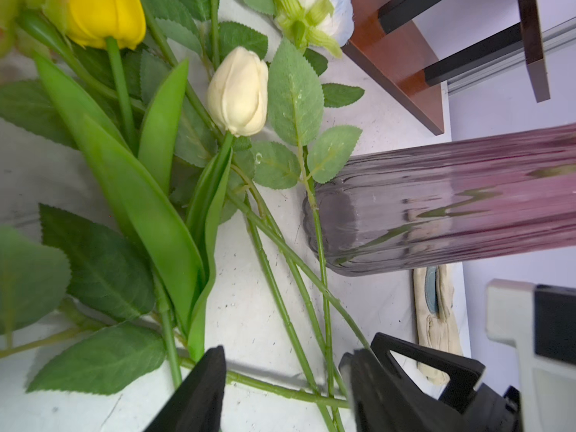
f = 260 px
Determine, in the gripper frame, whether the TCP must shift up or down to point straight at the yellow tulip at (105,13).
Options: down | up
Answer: up
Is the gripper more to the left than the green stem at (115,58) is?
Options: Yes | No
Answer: No
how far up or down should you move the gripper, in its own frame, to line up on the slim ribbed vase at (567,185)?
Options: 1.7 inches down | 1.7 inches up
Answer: 1.7 inches up
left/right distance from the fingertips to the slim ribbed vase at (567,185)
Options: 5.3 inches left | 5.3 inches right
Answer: 5.3 inches right
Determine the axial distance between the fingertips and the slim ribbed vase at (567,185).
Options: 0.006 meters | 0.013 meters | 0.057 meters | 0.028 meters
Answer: 0.057 meters
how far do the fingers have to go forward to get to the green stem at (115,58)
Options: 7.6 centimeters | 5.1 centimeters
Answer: 7.6 centimeters
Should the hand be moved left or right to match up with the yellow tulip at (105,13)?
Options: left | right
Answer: left
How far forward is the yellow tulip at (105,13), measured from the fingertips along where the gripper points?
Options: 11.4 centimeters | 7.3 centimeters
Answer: 7.3 centimeters
